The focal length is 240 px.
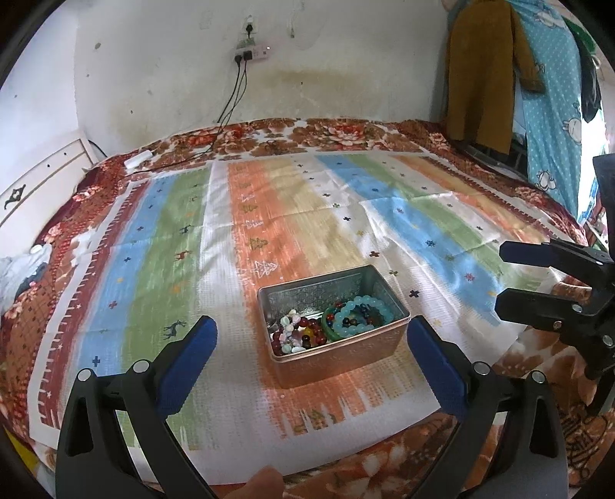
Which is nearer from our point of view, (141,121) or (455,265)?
(455,265)

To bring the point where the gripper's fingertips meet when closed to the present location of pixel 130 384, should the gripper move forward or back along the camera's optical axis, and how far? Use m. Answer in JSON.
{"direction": "back", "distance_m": 0.079}

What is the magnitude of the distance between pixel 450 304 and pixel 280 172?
58.2 cm

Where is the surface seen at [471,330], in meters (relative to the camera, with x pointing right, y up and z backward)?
(0.224, -0.108, -0.263)

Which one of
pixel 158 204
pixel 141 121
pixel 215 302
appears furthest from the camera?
pixel 141 121

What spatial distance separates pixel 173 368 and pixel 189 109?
1216mm

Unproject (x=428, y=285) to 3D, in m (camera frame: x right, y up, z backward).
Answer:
(0.183, -0.050, -0.335)

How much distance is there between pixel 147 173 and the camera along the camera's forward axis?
28.62 inches

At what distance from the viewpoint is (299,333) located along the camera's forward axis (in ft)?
0.883

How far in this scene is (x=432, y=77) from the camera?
3.358 feet

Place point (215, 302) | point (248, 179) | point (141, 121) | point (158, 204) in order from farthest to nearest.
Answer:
point (141, 121), point (248, 179), point (158, 204), point (215, 302)

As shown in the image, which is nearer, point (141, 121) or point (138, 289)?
point (138, 289)

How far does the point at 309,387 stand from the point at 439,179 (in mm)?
832

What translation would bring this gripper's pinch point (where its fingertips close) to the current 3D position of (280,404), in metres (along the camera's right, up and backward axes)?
(-0.032, -0.120, -0.074)

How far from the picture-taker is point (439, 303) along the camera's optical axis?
0.305 meters

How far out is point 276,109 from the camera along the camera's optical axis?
1.010 metres

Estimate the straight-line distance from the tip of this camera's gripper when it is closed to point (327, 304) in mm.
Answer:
172

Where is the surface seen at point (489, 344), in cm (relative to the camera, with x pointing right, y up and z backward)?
(24.6, -12.5, -23.9)

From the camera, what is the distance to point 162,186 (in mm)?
631

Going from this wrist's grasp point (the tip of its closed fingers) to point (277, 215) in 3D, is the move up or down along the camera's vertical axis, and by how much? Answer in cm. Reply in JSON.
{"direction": "up", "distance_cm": 11.6}

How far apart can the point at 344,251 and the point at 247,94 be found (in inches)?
38.75

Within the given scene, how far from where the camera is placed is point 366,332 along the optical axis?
7.91 inches

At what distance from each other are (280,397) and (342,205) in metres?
0.427

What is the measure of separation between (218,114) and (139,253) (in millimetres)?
883

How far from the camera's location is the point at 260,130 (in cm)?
98.1

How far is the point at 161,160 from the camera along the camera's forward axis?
2.625 ft

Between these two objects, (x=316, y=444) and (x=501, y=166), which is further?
(x=501, y=166)
